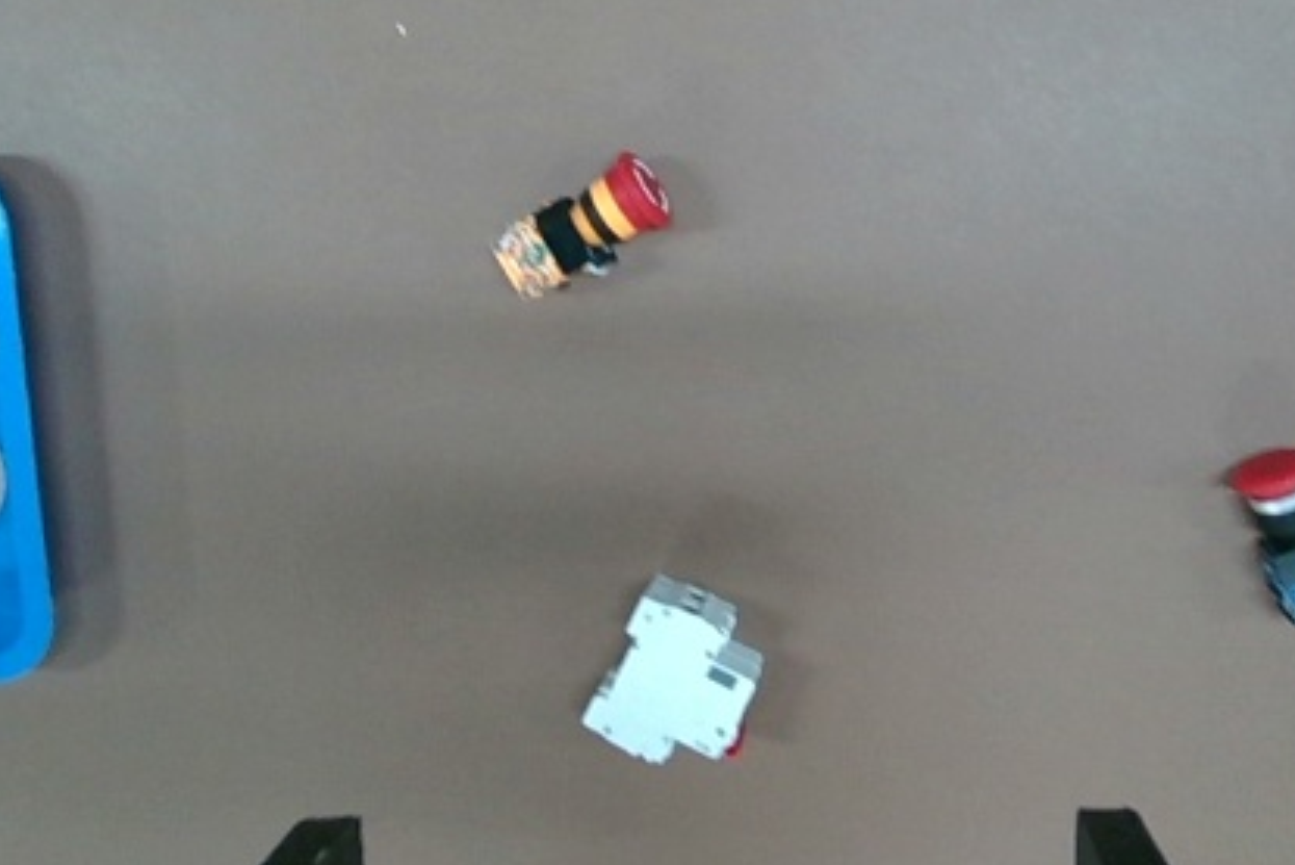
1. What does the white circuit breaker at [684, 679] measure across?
6.0 cm
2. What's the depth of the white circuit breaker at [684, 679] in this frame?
56.9 cm
